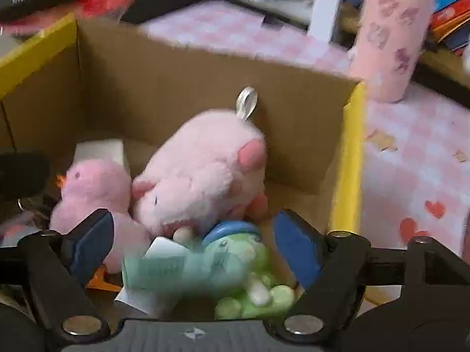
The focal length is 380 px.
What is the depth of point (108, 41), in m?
0.30
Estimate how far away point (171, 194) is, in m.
0.24
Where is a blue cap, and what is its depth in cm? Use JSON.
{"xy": [232, 227], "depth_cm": 23.9}
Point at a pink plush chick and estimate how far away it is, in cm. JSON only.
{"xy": [95, 184], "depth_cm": 23.3}
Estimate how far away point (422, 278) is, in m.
0.07
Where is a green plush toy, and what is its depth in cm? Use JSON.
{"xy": [260, 297], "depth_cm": 19.0}
